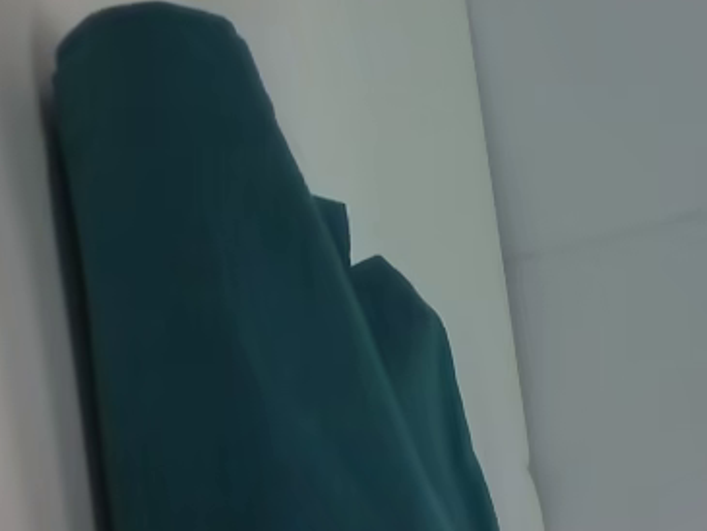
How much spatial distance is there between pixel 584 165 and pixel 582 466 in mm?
264

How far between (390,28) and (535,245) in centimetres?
29.6

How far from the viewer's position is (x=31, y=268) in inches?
11.17

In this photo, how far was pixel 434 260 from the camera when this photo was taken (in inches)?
28.83

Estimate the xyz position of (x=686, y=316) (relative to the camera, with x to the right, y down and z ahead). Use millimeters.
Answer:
(258, 40, 908)

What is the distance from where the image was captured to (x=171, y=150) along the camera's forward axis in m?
0.284

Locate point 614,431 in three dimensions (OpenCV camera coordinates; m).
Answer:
(0.200, 0.127, 0.894)

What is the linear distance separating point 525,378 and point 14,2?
692mm

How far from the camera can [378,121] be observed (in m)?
0.675

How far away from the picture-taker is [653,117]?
3.257ft

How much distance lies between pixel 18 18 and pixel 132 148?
5.3 centimetres

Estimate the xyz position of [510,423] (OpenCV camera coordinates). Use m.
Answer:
(0.115, 0.116, 0.858)

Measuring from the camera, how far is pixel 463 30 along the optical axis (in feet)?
3.516

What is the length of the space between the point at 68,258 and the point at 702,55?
806 millimetres

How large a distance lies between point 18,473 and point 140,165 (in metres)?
0.077

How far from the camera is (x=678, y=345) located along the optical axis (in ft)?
2.956

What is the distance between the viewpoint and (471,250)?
0.870 meters

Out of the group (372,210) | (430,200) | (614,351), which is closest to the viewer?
(372,210)

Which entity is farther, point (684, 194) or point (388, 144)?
point (684, 194)

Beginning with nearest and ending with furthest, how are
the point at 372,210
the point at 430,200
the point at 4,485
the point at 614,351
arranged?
1. the point at 4,485
2. the point at 372,210
3. the point at 430,200
4. the point at 614,351

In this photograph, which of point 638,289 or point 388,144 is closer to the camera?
point 388,144

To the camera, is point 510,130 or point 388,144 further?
point 510,130

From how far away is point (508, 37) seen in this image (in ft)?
3.579
